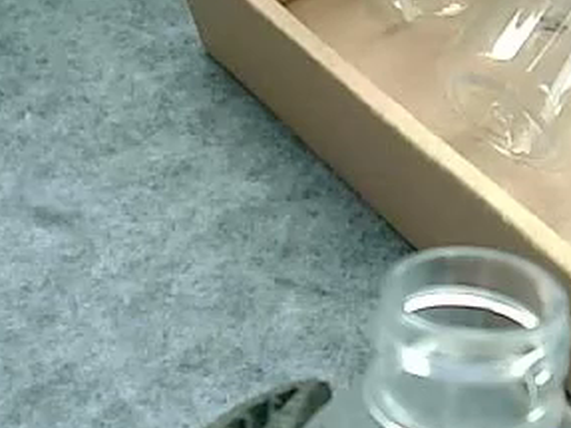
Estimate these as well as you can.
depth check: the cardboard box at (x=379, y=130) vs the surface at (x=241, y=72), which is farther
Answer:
It's the surface at (x=241, y=72).
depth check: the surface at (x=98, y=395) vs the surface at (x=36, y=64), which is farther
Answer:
It's the surface at (x=36, y=64).
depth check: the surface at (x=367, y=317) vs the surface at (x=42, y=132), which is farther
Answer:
It's the surface at (x=42, y=132).
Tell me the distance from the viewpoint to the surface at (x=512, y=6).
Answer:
Approximately 23.7 centimeters.
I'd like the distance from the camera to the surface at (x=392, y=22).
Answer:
26.0 centimeters or so.
